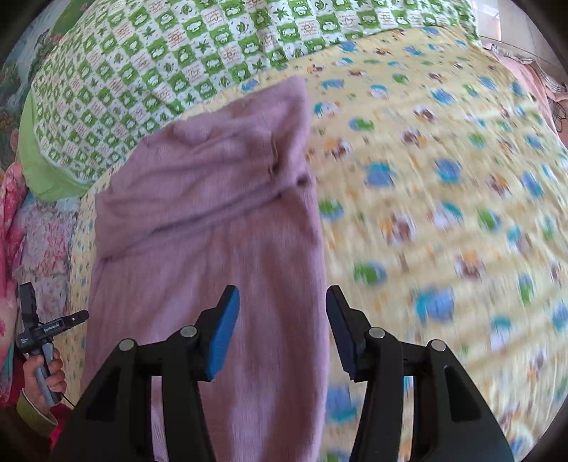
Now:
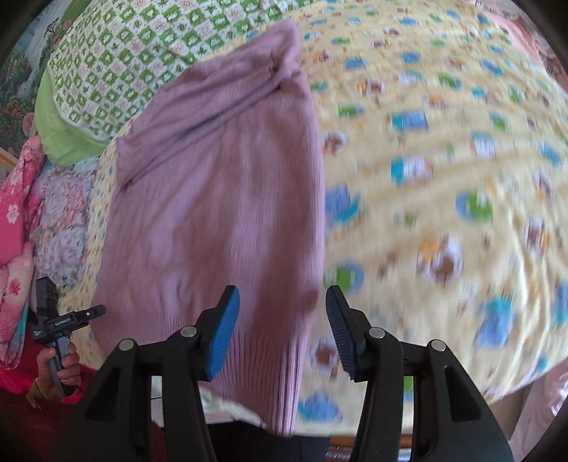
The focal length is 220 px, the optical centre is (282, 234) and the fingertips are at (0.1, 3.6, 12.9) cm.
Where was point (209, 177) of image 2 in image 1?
[195, 300]
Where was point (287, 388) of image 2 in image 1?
out of view
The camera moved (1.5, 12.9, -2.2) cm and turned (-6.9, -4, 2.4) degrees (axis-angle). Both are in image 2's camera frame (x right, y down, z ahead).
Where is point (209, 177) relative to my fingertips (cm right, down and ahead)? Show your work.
Same point in image 1: (195, 300)
Lens distortion: too large to triangulate
Depth ≈ 25.8 cm
Right of the camera ≈ -9.2 cm
Down from the camera ≈ -7.1 cm
From the fingertips = (right, down, depth) - fingertips = (-9.2, -7.1, 25.8) - (0.1, 3.6, 12.9) = (-9.3, -10.7, 12.9) cm
Between the fingers? no
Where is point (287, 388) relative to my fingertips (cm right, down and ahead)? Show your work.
Same point in image 1: out of view, so can't triangulate
Depth ≈ 11.5 cm
Right of the camera ≈ 0.3 cm
Down from the camera ≈ 9.8 cm
From the fingertips = (right, down, depth) - fingertips = (0.3, 9.8, 11.5) - (0.1, 3.6, 12.9) = (0.2, 6.2, -1.4) cm
Between the fingers? no
